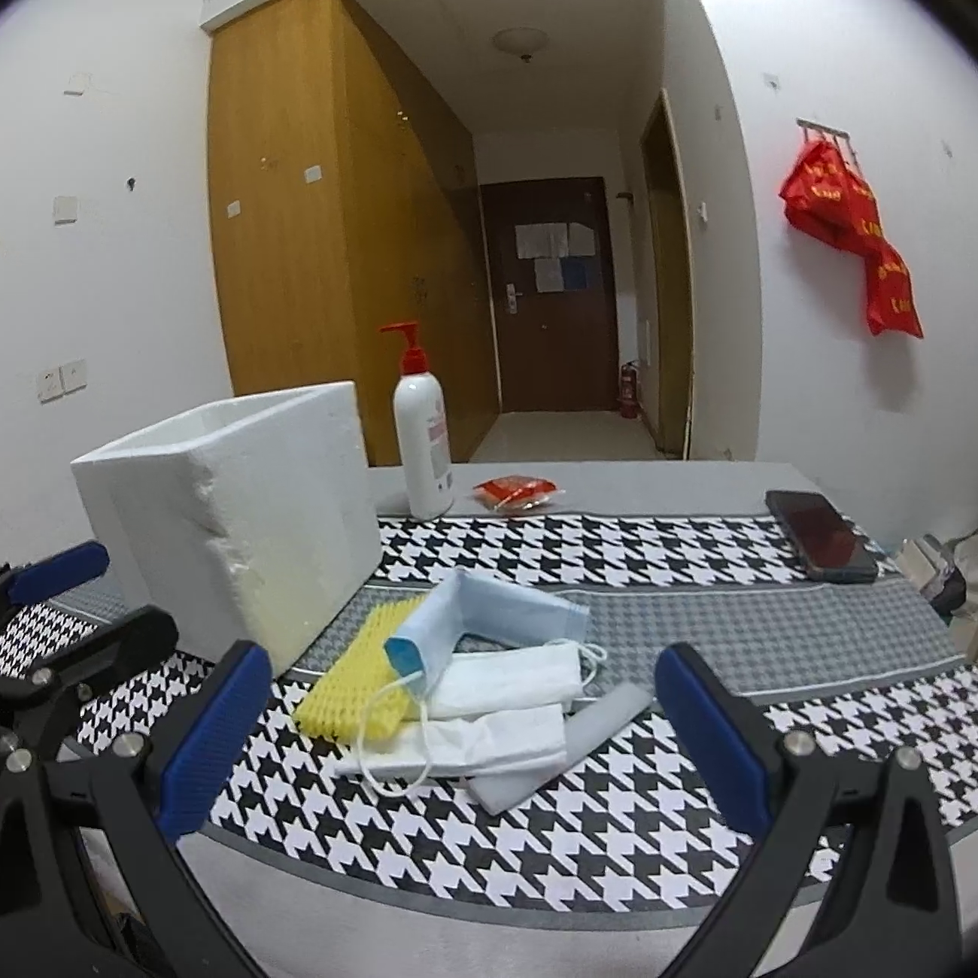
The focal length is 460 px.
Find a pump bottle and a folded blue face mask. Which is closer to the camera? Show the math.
Pump bottle: pixel (422, 444), depth ≈ 44.2 cm
Folded blue face mask: pixel (491, 614), depth ≈ 28.7 cm
Comparison: 28.7 < 44.2
Answer: folded blue face mask
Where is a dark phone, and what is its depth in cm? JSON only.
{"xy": [819, 534], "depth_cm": 32.9}
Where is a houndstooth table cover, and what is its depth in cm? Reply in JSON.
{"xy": [650, 797], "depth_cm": 17.4}
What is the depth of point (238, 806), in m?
0.184
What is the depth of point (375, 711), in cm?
21.3
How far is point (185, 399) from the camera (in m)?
1.384
